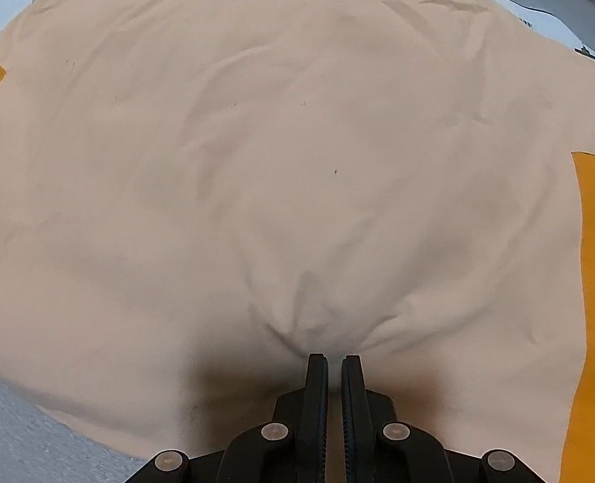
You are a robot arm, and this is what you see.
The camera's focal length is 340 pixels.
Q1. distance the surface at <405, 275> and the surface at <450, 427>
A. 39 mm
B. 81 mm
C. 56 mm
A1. B.

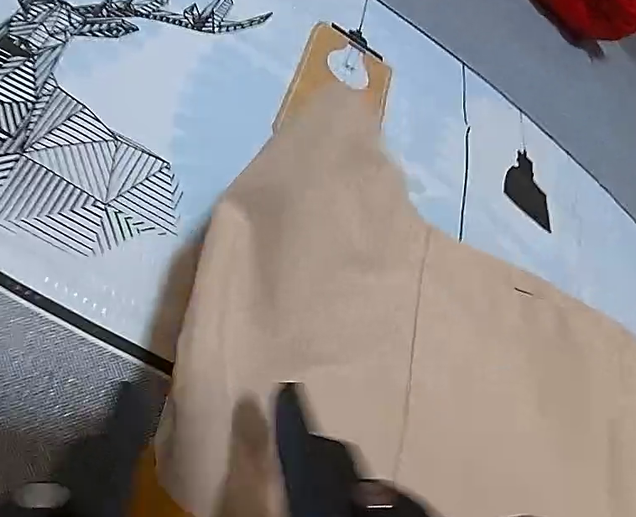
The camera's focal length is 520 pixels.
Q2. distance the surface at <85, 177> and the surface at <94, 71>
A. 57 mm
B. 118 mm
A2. A.

